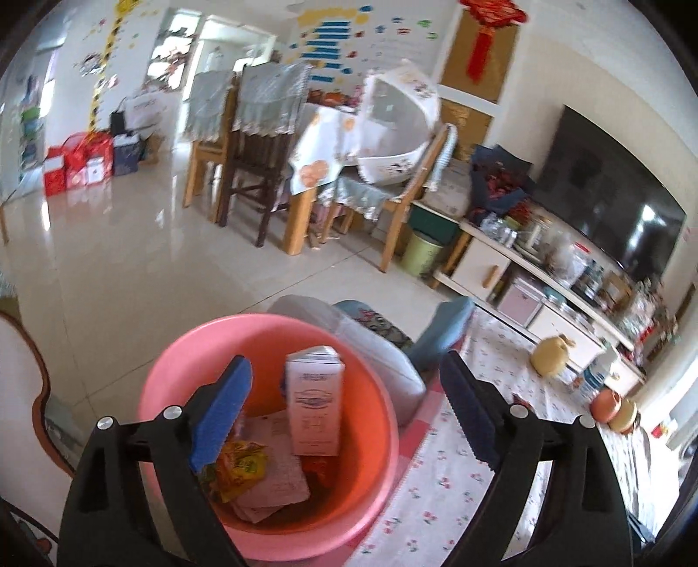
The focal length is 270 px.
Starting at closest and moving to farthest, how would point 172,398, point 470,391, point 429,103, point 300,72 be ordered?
point 470,391
point 172,398
point 300,72
point 429,103

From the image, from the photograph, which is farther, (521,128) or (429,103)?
(521,128)

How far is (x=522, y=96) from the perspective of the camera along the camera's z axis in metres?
1.055

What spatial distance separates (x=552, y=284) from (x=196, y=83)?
7.526ft

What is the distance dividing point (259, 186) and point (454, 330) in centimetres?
135.8

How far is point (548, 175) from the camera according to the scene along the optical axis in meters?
1.138

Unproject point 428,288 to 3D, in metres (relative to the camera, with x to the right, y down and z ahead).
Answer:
(0.501, 0.017, 1.551)

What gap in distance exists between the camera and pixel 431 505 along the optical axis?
18.0cm

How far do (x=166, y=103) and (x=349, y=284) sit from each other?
281.2 cm

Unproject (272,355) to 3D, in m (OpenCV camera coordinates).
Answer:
(-0.077, 0.074, 0.269)

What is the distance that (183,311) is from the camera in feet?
2.877

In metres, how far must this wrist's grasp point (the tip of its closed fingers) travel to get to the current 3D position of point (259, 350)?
0.164

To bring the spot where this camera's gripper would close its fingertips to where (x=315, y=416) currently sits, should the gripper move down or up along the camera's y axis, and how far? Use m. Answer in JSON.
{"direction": "down", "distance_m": 0.099}

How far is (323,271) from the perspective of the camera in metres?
1.353

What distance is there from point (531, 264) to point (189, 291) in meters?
1.655

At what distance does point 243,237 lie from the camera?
141.1 centimetres

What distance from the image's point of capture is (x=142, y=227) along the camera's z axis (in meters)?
1.214

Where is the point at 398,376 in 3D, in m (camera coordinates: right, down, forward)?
(0.067, 0.115, 0.318)

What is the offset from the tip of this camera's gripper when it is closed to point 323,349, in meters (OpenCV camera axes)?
(-0.020, 0.026, 0.115)

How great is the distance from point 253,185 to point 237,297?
0.713 m

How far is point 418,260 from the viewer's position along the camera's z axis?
1.557 metres

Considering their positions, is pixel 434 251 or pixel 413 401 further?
pixel 434 251

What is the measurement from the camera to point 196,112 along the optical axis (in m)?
1.105

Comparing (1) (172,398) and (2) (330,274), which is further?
(2) (330,274)

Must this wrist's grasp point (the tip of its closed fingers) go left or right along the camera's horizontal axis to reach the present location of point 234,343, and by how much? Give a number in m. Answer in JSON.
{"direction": "left", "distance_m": 0.111}

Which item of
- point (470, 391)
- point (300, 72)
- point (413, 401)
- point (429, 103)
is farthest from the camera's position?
point (429, 103)

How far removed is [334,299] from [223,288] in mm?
494
